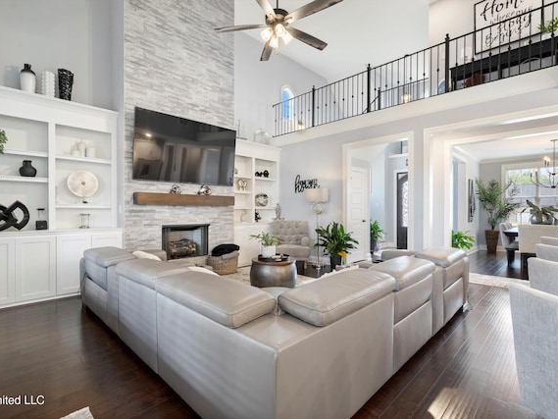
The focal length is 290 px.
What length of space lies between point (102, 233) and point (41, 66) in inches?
104

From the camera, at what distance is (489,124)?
441 cm

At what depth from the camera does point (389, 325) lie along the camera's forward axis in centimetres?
186

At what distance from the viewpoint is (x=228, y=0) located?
19.2 feet

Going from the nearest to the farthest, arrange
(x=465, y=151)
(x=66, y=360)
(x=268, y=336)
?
(x=268, y=336), (x=66, y=360), (x=465, y=151)

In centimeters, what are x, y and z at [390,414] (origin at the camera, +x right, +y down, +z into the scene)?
(64, 119, 168)

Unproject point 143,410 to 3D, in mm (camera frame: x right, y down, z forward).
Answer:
(-801, 1185, 1683)

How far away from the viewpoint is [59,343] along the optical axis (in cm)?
255

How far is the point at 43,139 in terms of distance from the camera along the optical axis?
164 inches

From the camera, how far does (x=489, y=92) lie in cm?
437

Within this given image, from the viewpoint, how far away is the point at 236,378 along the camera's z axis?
51.1 inches

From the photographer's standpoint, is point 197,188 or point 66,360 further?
point 197,188

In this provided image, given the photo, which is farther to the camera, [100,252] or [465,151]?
[465,151]

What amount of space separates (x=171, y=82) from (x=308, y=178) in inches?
141

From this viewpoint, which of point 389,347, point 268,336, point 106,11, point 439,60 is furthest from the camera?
point 439,60

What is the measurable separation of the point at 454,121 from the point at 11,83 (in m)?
6.66

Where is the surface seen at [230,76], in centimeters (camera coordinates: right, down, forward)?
(-101, -277, 597)

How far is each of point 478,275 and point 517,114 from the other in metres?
2.84

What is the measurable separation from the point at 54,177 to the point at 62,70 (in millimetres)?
1589

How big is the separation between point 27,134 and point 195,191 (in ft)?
8.44

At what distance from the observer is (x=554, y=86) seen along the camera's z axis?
12.8 ft

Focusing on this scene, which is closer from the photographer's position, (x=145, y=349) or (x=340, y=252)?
(x=145, y=349)

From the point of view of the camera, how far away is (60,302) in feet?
12.3
